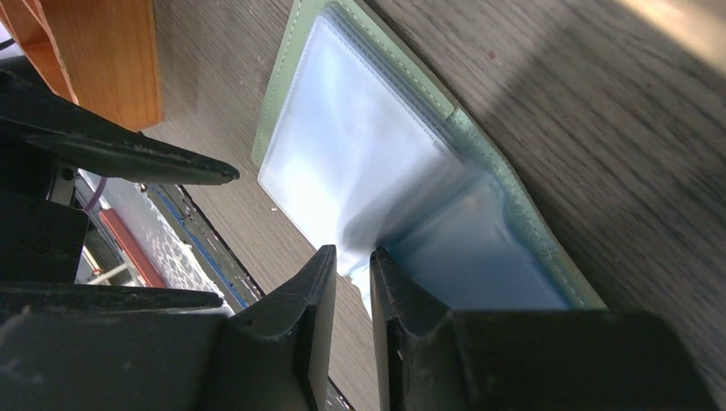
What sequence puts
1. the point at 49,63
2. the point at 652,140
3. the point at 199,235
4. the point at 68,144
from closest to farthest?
1. the point at 652,140
2. the point at 68,144
3. the point at 49,63
4. the point at 199,235

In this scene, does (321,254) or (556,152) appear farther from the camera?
(321,254)

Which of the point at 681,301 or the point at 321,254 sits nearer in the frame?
the point at 681,301

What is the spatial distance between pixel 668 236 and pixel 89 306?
6.51 inches

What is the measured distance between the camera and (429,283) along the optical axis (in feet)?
0.427

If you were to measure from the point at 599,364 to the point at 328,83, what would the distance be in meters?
0.109

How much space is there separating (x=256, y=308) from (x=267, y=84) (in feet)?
0.339

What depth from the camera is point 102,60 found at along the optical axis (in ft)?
0.652

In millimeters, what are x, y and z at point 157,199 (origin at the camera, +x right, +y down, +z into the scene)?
(-217, -11, 397)

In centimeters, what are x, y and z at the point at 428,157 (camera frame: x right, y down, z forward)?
(2.0, -1.5, 10.6)

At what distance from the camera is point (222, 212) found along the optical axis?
0.910ft

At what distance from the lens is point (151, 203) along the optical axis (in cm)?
42.4

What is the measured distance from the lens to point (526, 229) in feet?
0.323

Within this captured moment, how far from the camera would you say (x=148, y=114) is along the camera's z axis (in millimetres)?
256

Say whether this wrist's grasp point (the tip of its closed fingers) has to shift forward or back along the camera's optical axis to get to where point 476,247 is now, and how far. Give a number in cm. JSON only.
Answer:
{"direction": "back", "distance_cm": 3.7}

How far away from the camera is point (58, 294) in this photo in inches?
4.71

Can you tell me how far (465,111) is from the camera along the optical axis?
0.314ft

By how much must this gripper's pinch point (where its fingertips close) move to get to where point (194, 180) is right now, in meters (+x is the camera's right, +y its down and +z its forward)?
(-0.069, -0.031, 0.013)

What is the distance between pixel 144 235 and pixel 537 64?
65.8 centimetres

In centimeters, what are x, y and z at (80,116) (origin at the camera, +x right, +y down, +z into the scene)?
(-10.1, -3.4, 13.3)

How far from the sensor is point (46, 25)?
16.7 cm

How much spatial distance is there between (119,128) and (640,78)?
15.9cm

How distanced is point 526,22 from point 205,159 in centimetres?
12.4

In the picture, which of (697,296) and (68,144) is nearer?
(697,296)

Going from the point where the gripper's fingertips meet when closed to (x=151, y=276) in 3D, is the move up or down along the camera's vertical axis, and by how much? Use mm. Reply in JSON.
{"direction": "down", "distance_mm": 108}

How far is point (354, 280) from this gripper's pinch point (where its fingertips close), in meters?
0.024

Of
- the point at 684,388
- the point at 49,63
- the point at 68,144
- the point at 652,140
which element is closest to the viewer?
the point at 684,388
